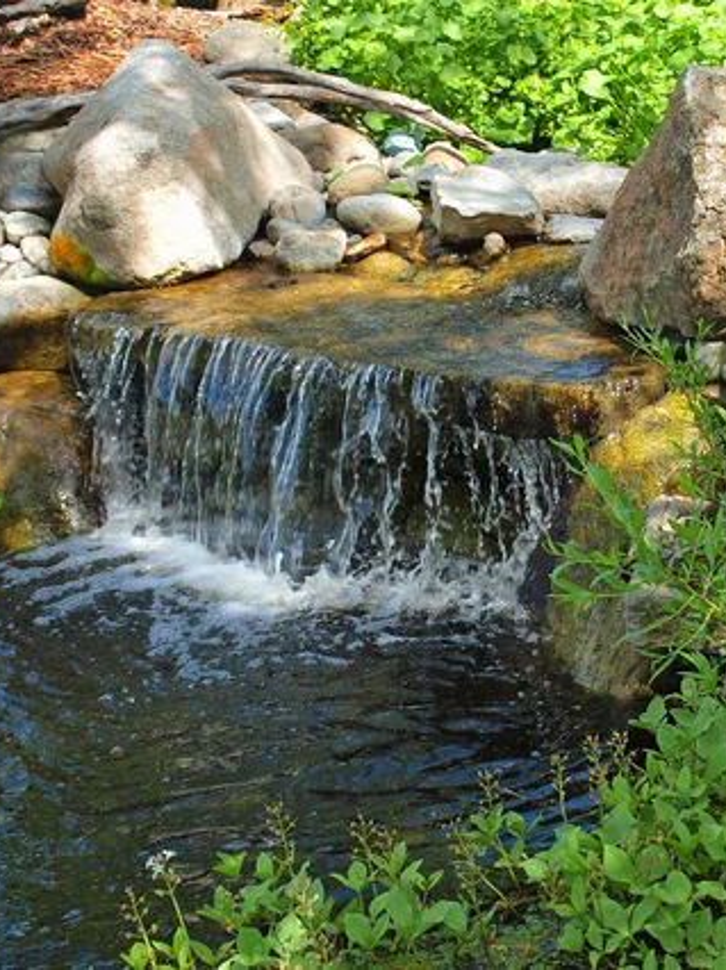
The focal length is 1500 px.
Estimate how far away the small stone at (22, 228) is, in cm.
849.2
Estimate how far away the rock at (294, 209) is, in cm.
864.1
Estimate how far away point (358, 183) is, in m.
8.812
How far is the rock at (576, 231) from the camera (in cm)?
830.5
